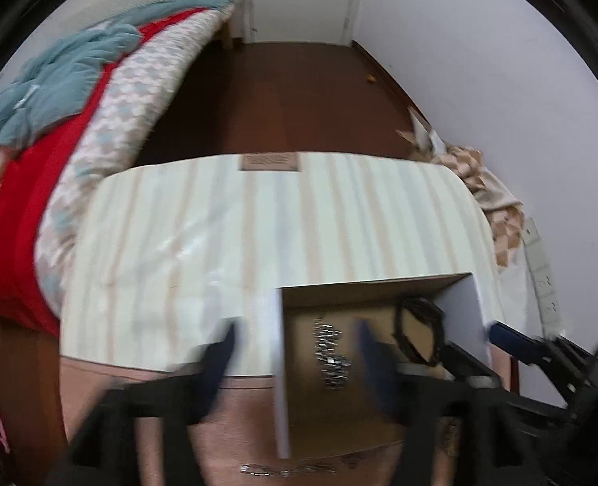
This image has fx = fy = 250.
depth from camera for point <177, 386> 67 mm.
Tell me the distance from the camera to point <204, 217>. 257 mm.
I'd like the distance from the camera to point <176, 402>. 59 mm.
Hey, which is nearer the camera, point <180, 350> or point <453, 350>? Point <453, 350>.
How far is point <453, 350> located from point <176, 402>? 157 mm.
Give me the depth of point <194, 348>. 197 mm.
What is the distance between point <194, 348> and point <177, 386>, measured point to point? 149 mm.
What distance separates point <261, 386> from the camera? 189 mm.
